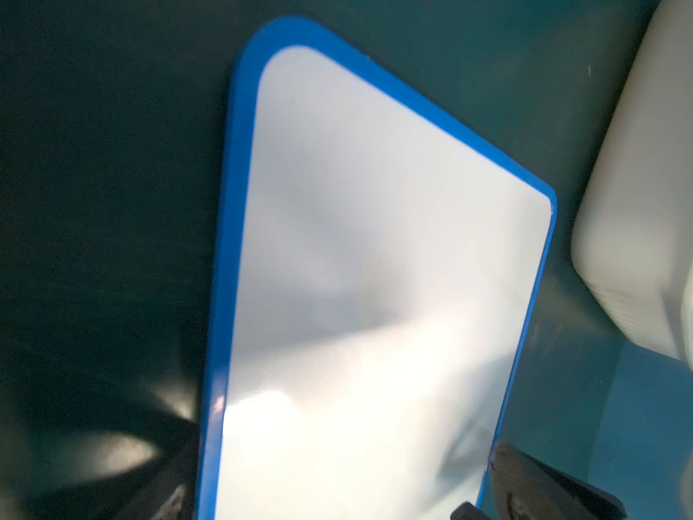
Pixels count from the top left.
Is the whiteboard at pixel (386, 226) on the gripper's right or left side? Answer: Right
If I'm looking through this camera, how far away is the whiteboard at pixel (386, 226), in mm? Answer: About 115 millimetres
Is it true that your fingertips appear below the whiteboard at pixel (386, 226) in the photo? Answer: Yes
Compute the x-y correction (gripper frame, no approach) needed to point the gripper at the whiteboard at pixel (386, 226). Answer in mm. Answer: Right 16 millimetres, then up 53 millimetres
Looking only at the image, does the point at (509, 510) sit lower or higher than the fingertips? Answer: Lower
